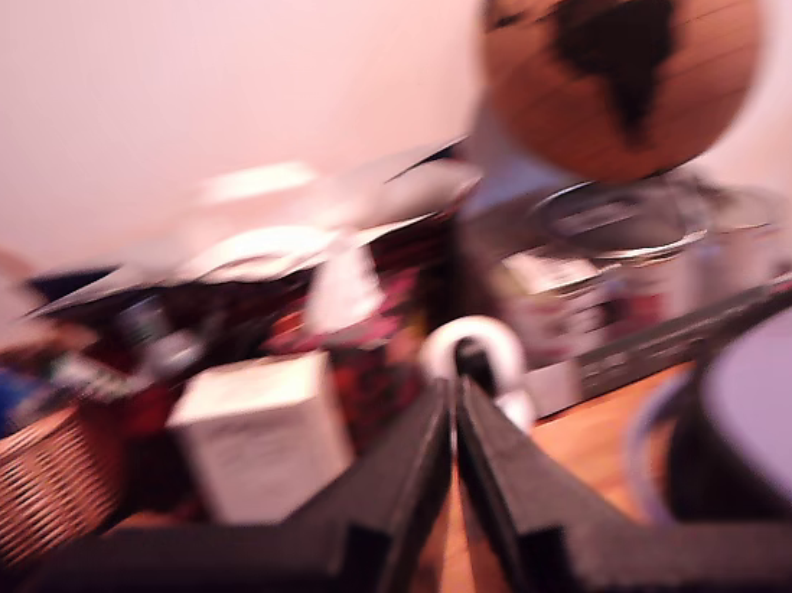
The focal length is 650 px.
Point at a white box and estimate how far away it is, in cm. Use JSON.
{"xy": [257, 423], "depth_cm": 40.1}
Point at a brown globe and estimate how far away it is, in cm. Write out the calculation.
Location: (623, 15)
Endpoints: (484, 41), (758, 41)
Span in the image = 758 - 484 = 274 px
True span ≈ 20.9 cm
Distance = focal length * true span / span in the image = 650 * 20.9 / 274 = 49.6 cm
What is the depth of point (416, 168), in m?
0.56
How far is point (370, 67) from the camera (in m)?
0.65
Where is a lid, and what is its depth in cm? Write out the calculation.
Location: (645, 218)
Endpoints: (544, 227), (702, 213)
Span in the image = sqrt((702 - 544)^2 + (227 - 213)^2) = 159 px
True span ≈ 15.5 cm
Distance = focal length * true span / span in the image = 650 * 15.5 / 159 = 63.4 cm
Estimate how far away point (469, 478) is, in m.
0.11
